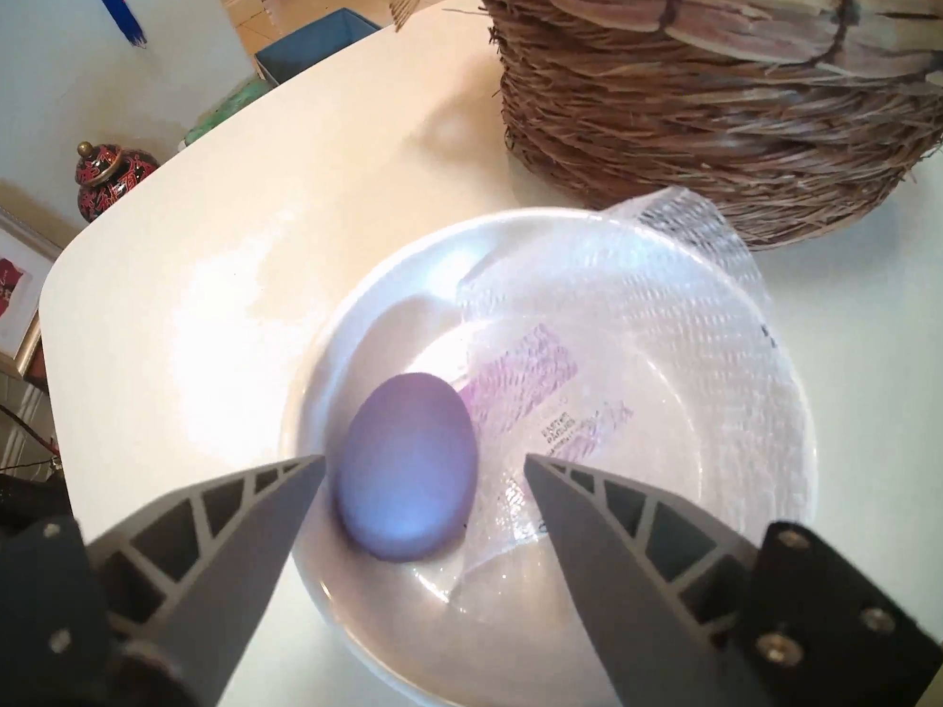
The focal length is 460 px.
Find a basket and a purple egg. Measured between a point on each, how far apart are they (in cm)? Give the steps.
Basket: pixel (764, 77), depth: about 10.8 cm
Purple egg: pixel (422, 430), depth: about 12.9 cm
Offset across the image: about 13.3 cm
Depth offset = 12.9 - 10.8 = 2.1 cm
Total distance = sqrt(offset across the image^2 + depth offset^2) = sqrt(13.3^2 + 2.1^2) = 13.5 cm
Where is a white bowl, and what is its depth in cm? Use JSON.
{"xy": [515, 666], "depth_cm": 10.4}
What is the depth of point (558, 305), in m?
0.15
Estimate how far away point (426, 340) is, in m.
0.16
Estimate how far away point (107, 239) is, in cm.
27.4
